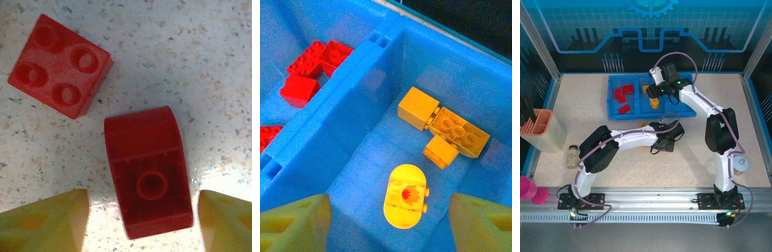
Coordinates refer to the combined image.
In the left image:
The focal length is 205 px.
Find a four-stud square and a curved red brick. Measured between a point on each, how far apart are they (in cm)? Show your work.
Four-stud square: pixel (59, 66), depth ≈ 8.3 cm
Curved red brick: pixel (147, 173), depth ≈ 8.9 cm
Difference across the image ≈ 5.8 cm
Depth difference = 8.9 - 8.3 = 0.6 cm
Distance = sqrt(difference across the image^2 + depth difference^2) = sqrt(5.8^2 + 0.6^2) = 5.8 cm
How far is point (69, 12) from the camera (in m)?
0.10
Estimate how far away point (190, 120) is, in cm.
10.7
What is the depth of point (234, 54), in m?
0.10
